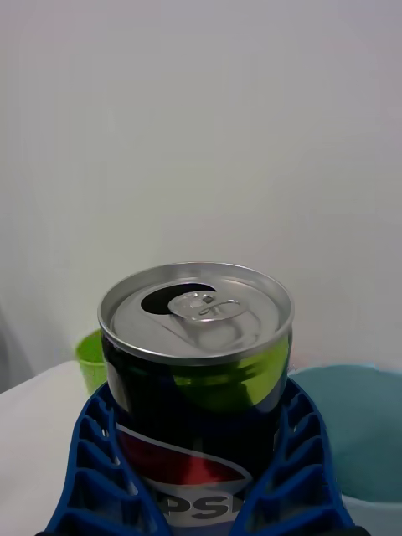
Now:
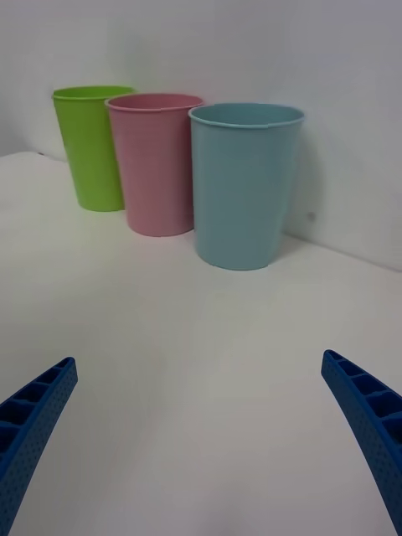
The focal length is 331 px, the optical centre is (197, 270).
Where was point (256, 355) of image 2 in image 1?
out of view
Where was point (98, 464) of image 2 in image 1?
out of view
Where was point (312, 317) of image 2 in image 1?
out of view
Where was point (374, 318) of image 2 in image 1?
out of view
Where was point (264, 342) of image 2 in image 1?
out of view
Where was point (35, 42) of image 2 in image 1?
[78, 269]
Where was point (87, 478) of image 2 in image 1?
out of view
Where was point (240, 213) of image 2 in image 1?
out of view
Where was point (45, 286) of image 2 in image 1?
out of view
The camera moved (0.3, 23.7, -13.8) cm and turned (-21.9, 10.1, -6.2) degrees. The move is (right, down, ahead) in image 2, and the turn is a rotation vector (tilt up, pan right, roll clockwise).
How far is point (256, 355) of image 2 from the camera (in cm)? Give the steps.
Match in image 1: out of view, so can't triangulate
Estimated depth ≈ 39.3 cm
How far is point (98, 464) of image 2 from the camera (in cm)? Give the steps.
Match in image 1: out of view, so can't triangulate
Estimated depth ≈ 29.3 cm
